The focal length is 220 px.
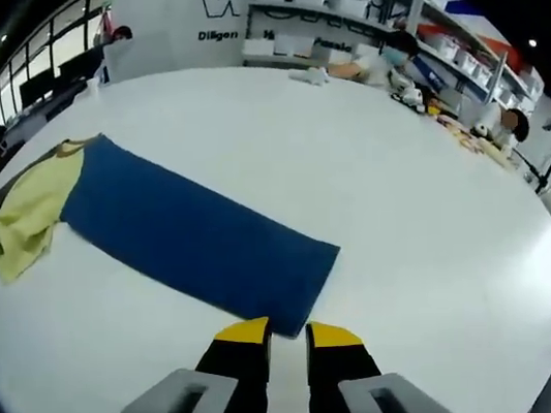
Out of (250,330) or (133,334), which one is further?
(133,334)

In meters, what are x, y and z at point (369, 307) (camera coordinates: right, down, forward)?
(0.074, 0.079, 0.148)

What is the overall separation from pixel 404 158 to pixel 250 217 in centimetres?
30.6

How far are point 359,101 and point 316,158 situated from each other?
42.7cm

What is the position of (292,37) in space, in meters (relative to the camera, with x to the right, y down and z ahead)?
(0.139, -1.643, 1.646)

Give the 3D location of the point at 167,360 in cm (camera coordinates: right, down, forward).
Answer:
(-7.4, 10.1, 10.6)

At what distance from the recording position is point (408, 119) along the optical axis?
0.556 m

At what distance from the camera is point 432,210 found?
244 mm

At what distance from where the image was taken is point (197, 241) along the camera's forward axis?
176 millimetres

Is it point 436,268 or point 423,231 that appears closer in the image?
point 436,268

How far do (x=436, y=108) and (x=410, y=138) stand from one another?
1.323 feet

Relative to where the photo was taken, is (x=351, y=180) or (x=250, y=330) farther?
(x=351, y=180)

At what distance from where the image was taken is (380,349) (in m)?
0.122

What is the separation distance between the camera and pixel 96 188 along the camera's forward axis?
0.209 m

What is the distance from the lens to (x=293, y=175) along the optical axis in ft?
0.846

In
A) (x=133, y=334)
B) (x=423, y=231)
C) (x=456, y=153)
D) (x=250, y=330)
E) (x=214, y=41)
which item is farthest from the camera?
(x=214, y=41)

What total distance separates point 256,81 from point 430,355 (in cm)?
74.3

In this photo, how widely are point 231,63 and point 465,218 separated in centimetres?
260.0

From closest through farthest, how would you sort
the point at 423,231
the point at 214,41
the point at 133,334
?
the point at 133,334 < the point at 423,231 < the point at 214,41

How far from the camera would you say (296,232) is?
0.629 feet

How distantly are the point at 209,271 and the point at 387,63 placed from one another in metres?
1.435

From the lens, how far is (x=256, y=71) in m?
0.735

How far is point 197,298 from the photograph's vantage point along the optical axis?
0.143 meters
